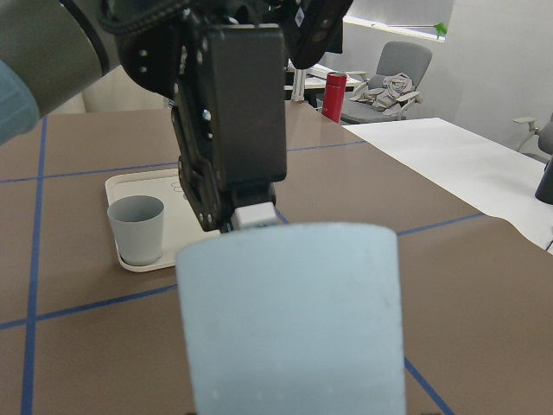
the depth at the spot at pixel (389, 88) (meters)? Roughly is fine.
About 2.90 meters

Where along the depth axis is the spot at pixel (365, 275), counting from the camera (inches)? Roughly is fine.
About 5 inches

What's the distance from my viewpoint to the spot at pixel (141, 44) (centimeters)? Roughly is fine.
About 21 centimeters

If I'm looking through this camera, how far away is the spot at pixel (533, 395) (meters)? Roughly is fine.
About 0.45 meters

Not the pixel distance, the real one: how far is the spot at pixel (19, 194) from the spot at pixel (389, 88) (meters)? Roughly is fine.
About 2.65 meters

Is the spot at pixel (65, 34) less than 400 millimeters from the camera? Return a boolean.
True

